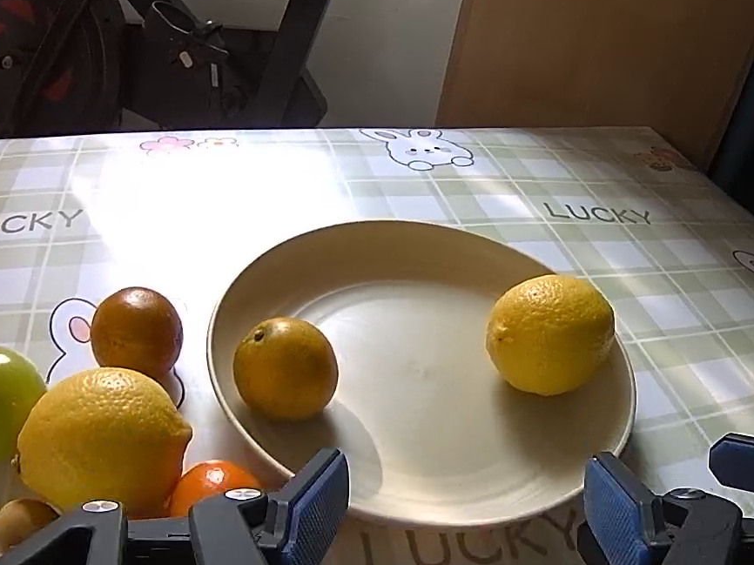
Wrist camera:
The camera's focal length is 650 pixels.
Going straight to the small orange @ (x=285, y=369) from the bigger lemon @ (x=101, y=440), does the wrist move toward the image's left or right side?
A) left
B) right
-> B) right
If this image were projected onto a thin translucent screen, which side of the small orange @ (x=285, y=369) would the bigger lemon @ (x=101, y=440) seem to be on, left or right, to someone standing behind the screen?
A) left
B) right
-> B) right
